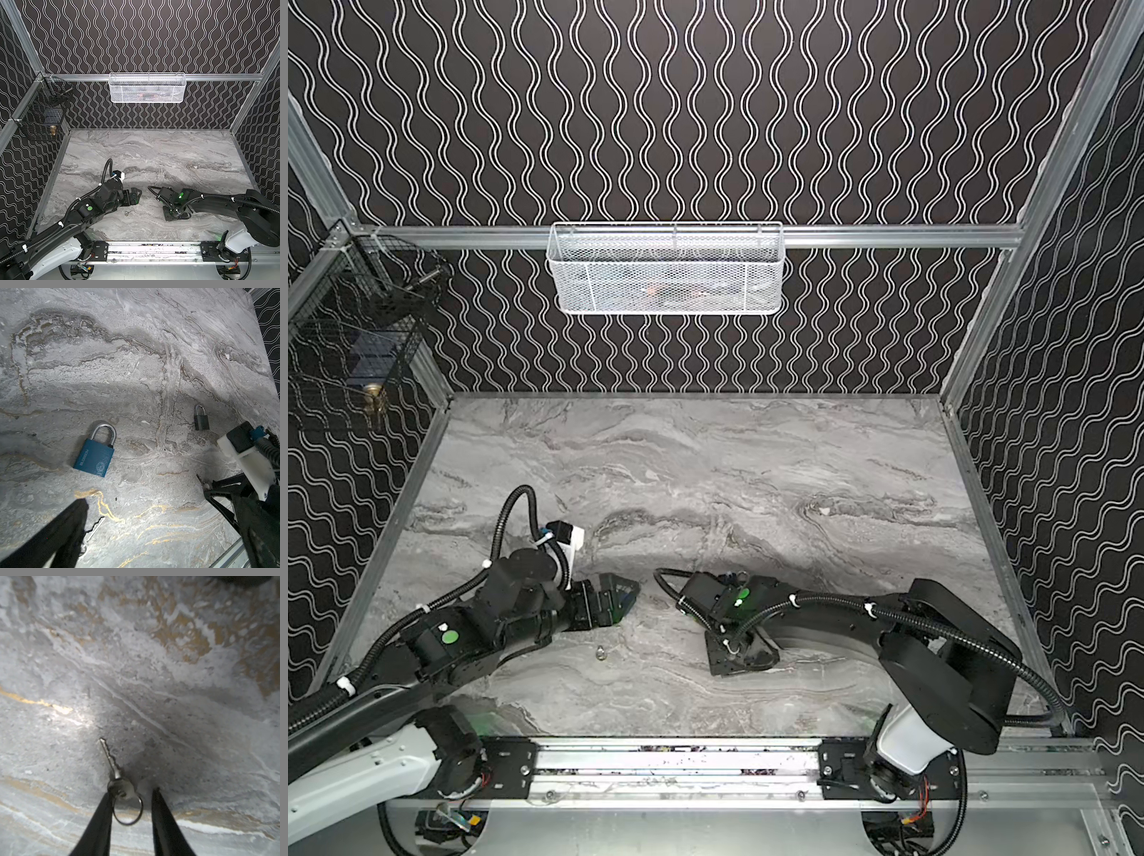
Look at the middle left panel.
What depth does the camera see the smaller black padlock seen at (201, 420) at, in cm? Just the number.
29.7
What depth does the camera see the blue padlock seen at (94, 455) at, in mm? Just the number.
200
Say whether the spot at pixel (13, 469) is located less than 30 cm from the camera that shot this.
yep
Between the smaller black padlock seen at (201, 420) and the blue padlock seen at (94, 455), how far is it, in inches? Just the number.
8.1
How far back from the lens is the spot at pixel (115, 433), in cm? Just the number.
22.3
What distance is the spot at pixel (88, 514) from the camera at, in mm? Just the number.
202
